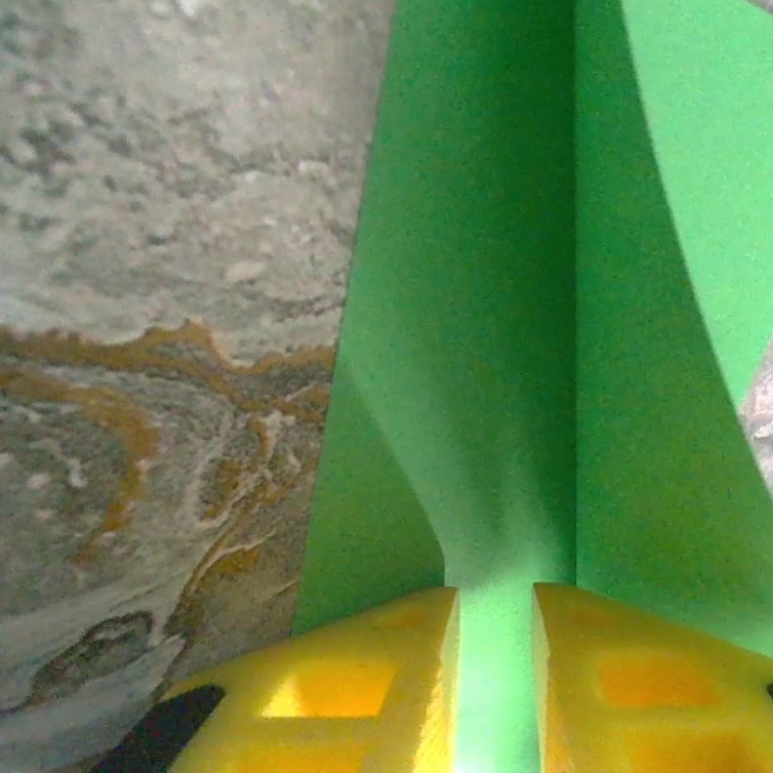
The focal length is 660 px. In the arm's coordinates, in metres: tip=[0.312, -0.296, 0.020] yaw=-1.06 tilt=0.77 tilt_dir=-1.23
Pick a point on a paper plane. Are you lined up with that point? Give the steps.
Paper plane: pixel (490, 307)
Where the gripper would land, going straight down: (480, 611)
Error right in the picture: about 0.003 m
Error up in the picture: about 0.046 m
Picture right, in the arm's axes = (cos(yaw), sin(yaw)) = (cos(-1.06), sin(-1.06)) = (0.489, -0.872)
Picture up, in the arm's axes = (-sin(yaw), cos(yaw)) = (0.872, 0.489)
Move = error right * picture right + error up * picture up = 0.003 * (0.489, -0.872) + 0.046 * (0.872, 0.489) = (0.042, 0.020) m
New position = tip + move = (0.312, -0.296) + (0.042, 0.020) = (0.354, -0.276) m
Length of the move = sqrt(0.042^2 + 0.020^2) = 0.047 m
Lined up (within 0.02 m)? 0.047 >= 0.02, so no
